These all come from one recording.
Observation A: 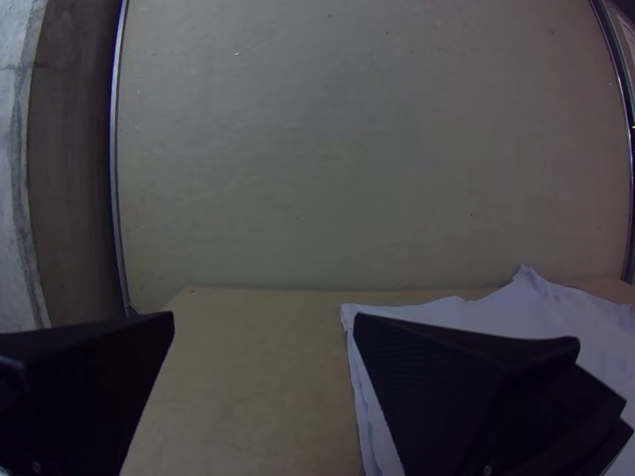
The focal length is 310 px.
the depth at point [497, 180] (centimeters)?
Approximately 56.6 centimeters
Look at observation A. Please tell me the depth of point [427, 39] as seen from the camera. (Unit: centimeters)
Approximately 50.9 centimeters
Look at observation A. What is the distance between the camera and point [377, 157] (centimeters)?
Approximately 55.4 centimeters
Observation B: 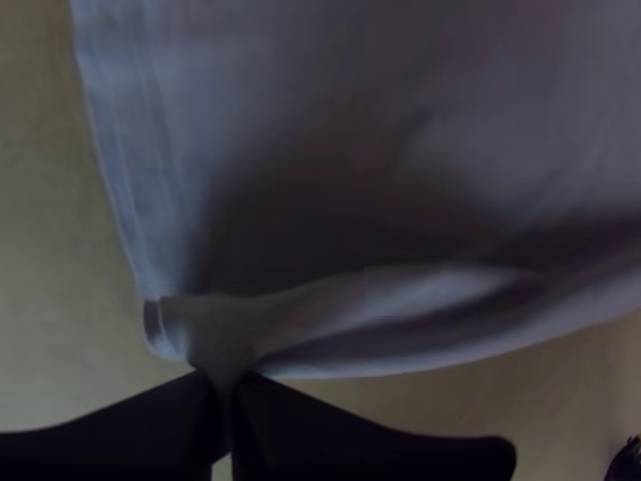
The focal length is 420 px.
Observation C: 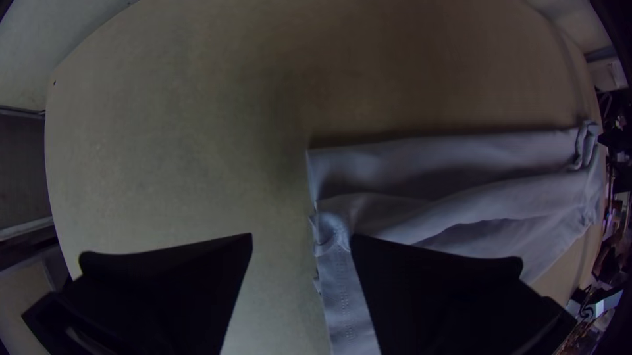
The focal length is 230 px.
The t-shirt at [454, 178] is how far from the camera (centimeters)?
Approximately 13.1 centimeters
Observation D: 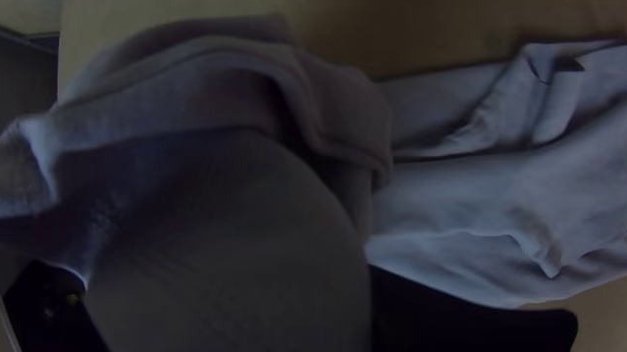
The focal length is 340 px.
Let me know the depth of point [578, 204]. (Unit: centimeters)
Approximately 22.0 centimeters
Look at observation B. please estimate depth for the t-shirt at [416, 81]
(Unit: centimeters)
Approximately 15.9 centimeters
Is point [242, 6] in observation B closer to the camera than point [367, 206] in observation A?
Yes
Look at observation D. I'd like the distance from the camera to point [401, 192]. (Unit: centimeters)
Approximately 23.4 centimeters
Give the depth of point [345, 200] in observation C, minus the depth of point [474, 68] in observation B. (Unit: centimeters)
-3.5 centimeters
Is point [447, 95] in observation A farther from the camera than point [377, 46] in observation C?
Yes
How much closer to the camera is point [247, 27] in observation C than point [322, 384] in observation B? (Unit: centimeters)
3.7 centimeters
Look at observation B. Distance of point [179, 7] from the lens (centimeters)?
Approximately 13.4 centimeters
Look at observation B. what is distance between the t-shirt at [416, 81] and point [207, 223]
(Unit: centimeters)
Approximately 10.2 centimeters
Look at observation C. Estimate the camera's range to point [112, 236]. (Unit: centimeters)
Approximately 14.5 centimeters
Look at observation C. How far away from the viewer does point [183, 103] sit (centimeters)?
Approximately 13.9 centimeters
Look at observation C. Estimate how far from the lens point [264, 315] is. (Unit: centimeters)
Approximately 15.0 centimeters
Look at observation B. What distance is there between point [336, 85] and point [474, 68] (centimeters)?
Approximately 6.5 centimeters
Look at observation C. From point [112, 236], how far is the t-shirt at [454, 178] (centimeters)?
Approximately 27.8 centimeters
